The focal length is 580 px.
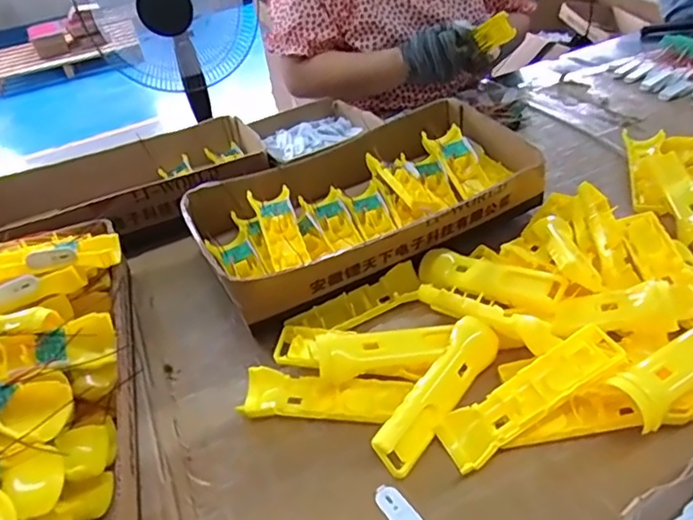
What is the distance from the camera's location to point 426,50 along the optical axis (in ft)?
2.988

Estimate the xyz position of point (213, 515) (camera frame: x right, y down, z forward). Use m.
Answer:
(-0.110, 0.211, 0.476)

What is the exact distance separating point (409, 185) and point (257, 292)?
0.239 m

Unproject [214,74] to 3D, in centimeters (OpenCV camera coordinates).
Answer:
(-34.3, -48.1, 149.5)

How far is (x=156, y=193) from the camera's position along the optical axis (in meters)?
0.759

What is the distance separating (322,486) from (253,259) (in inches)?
11.33

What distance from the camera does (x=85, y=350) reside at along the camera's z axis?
53.7 cm

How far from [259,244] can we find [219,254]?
0.164 ft

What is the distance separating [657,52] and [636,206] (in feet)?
1.551

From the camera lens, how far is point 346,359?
528 millimetres

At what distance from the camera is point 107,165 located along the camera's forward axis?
35.91 inches

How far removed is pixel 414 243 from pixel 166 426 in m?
0.324

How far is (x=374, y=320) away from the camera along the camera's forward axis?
63.4 cm

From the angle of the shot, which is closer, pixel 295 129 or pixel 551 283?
pixel 551 283

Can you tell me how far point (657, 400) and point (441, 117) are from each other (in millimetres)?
511

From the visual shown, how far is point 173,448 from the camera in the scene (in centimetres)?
53.7

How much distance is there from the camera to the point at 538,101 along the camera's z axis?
0.966 meters

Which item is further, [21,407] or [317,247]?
[317,247]

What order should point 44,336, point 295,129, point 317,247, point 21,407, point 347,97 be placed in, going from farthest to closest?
point 347,97 > point 295,129 > point 317,247 > point 44,336 > point 21,407

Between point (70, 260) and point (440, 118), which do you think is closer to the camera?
point (70, 260)

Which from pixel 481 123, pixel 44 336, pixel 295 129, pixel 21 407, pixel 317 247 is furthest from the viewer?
pixel 295 129

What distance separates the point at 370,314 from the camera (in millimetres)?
627

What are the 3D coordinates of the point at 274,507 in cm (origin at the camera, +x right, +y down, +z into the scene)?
(-5.9, 20.4, 47.6)
